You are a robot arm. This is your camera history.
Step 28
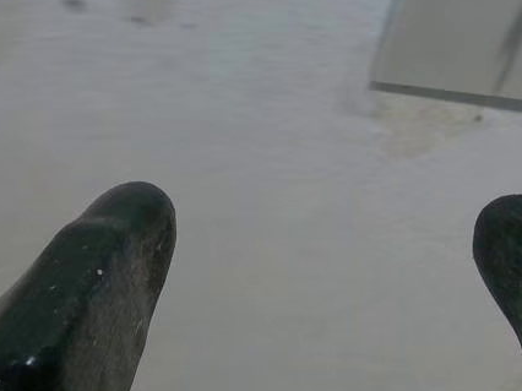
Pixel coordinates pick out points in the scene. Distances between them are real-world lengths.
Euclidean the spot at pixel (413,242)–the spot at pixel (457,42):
17.2 centimetres
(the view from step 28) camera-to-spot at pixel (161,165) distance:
34.4 centimetres
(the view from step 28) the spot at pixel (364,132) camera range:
35.5 centimetres
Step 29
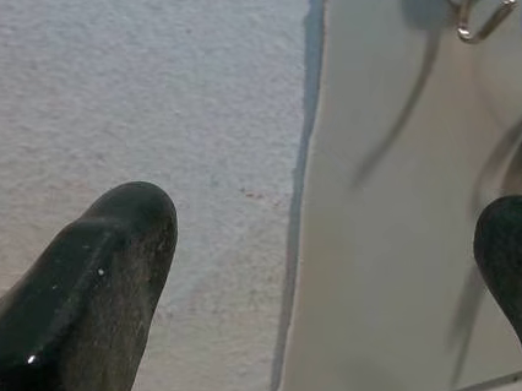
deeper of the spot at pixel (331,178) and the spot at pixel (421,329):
the spot at pixel (421,329)
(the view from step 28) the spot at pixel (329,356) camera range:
48.5 centimetres
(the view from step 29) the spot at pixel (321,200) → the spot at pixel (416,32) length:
6.7 centimetres
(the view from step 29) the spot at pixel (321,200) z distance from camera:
18.0 centimetres
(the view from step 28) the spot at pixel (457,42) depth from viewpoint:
32.7 centimetres
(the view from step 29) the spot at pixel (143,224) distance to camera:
8.7 centimetres
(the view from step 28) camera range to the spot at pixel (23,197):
34.4 centimetres
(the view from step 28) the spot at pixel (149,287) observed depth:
9.4 centimetres
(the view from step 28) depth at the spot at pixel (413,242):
42.3 centimetres
